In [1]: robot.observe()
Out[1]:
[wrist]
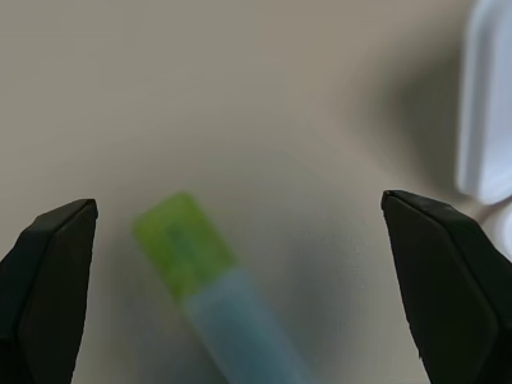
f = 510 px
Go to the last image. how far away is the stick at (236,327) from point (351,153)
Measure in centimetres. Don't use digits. eight centimetres
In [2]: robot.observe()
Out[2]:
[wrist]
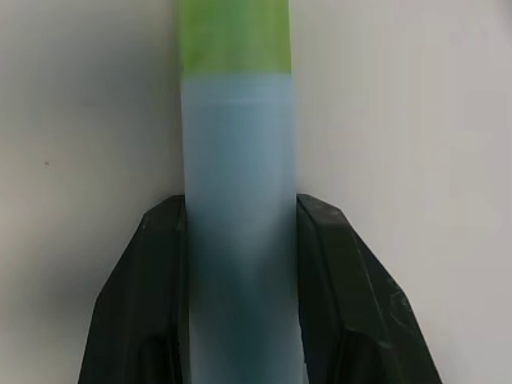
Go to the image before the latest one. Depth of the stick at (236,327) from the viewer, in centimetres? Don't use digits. seventeen centimetres
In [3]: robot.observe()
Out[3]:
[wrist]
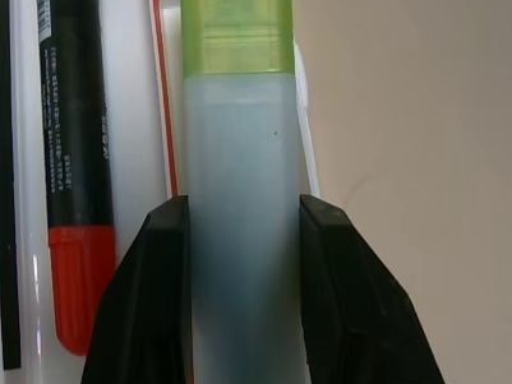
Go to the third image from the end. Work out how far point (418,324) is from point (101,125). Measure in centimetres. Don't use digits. fifteen centimetres
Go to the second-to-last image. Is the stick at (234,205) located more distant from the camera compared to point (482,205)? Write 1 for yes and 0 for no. 0
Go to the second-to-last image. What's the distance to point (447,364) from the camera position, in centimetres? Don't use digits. thirteen centimetres
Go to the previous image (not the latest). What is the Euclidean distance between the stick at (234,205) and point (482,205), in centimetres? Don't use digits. seven centimetres
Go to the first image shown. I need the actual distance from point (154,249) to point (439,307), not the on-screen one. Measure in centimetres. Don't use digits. eleven centimetres
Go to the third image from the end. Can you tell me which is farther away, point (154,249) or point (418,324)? point (154,249)
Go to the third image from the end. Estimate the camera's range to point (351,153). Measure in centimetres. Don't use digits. twenty-one centimetres
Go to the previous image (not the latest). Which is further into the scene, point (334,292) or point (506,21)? point (506,21)
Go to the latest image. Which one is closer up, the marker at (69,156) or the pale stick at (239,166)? the pale stick
